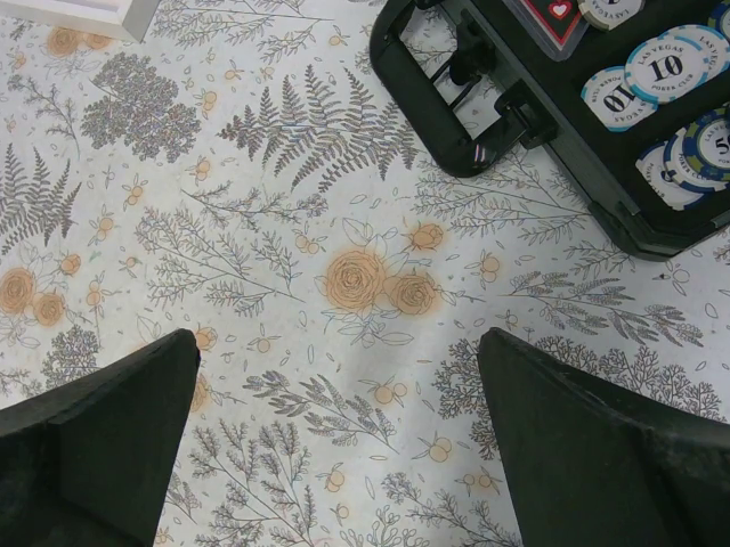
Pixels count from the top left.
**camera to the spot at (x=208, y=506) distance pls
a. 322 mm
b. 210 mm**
a

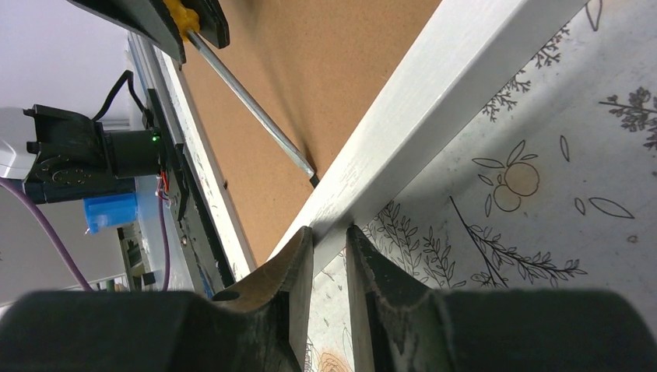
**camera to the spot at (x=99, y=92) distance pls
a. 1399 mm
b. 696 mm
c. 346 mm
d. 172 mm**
b

